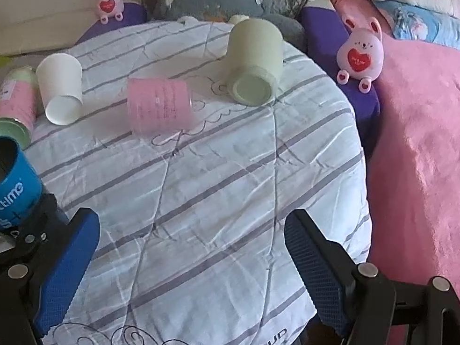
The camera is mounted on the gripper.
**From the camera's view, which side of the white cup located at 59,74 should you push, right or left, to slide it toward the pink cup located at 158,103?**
left

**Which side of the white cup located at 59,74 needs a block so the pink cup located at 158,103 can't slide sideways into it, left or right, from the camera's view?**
right

